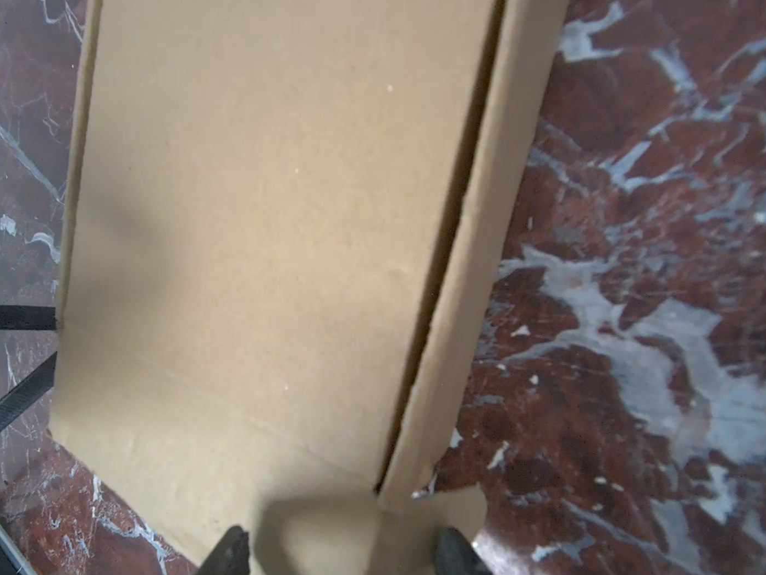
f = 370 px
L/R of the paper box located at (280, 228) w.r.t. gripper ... Left
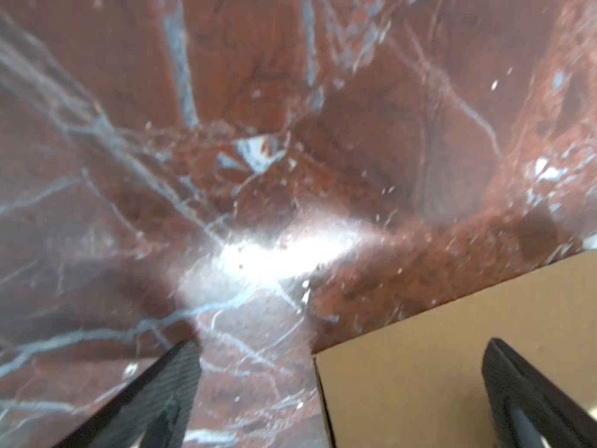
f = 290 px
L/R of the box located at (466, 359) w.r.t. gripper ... Right
